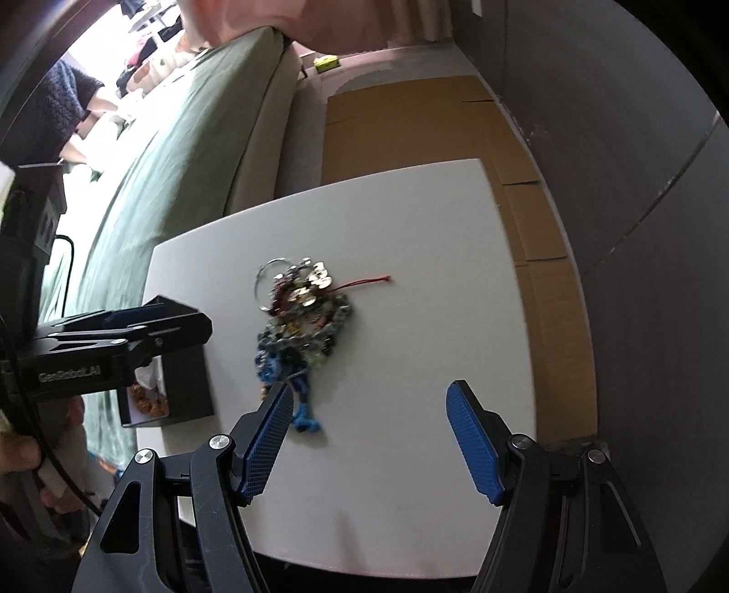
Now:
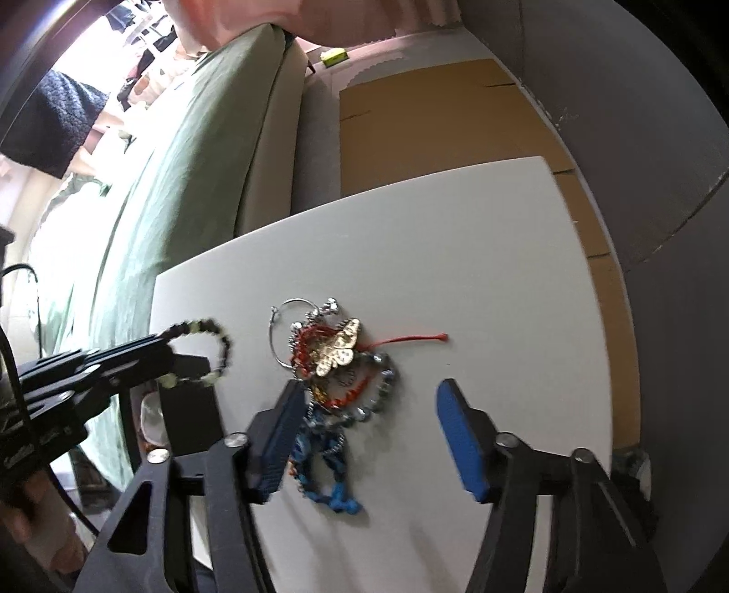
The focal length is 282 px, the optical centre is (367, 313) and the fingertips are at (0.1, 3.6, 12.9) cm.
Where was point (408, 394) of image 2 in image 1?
[362, 328]
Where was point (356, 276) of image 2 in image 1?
[326, 241]
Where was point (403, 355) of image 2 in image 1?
[357, 293]
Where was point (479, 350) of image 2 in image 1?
[416, 291]
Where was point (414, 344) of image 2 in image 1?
[366, 285]
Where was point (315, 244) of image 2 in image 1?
[294, 219]
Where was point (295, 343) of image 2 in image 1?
[276, 291]
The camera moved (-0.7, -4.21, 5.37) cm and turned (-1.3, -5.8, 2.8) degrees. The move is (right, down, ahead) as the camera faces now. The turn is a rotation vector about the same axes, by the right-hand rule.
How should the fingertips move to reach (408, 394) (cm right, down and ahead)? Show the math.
Match in image 1: (362, 328)
Lens distortion: small
Without the rotation = (362, 328) rotated by (1.3, 5.8, -2.8) degrees = (391, 321)
Parallax in y = 321 − 394 = -73 px
Pixels from centre = 321 − 313 = 8 px
Depth = (focal length × move down − pixels from centre × move ahead) / parallax = (282 × (-4.21) − 8 × 5.37) / (-73) = (-1187.22 − 42.96) / (-73) = -1230.18 / (-73) = 16.9 cm
Right of the camera ≈ 2.5 cm
Down from the camera ≈ 5.0 cm
From the fingertips = (right, down, depth) − fingertips = (2.5, 5.0, 16.9) − (0.1, 3.6, 12.9) = (2.4, 1.4, 4.0) cm
Would closing now pinch that exact spot? no
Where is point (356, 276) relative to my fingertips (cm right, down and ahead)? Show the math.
Match in image 1: (326, 241)
Lens distortion: small
Without the rotation = (326, 241) rotated by (1.3, 5.8, -2.8) degrees = (351, 236)
Parallax in y = 236 − 276 = -40 px
Pixels from centre = 236 − 313 = -77 px
Depth = (focal length × move down − pixels from centre × move ahead) / parallax = (282 × (-4.21) − (-77) × 5.37) / (-40) = (-1187.22 − (-413.49)) / (-40) = -773.73 / (-40) = 19.3 cm
Right of the camera = (x − centre x) × depth / focal length = (356 − 367) × 19.3 / 282 = -0.8 cm
Down from the camera = (y − centre y) × depth / focal length = (276 − 313) × 19.3 / 282 = -2.5 cm
From the fingertips = (right, down, depth) − fingertips = (-0.8, -2.5, 19.3) − (0.1, 3.6, 12.9) = (-0.9, -6.1, 6.4) cm
Would closing now pinch that exact spot? no
